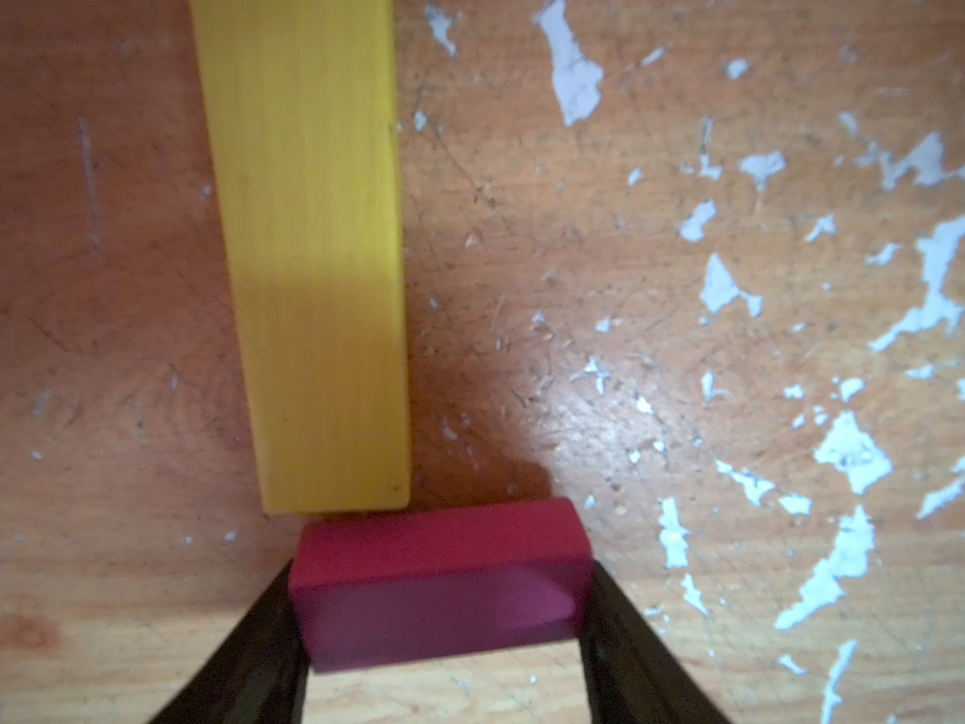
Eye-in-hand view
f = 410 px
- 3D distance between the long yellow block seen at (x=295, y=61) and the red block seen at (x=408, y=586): 87 mm
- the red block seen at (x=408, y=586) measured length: 59 mm
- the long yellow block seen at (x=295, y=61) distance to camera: 62 mm
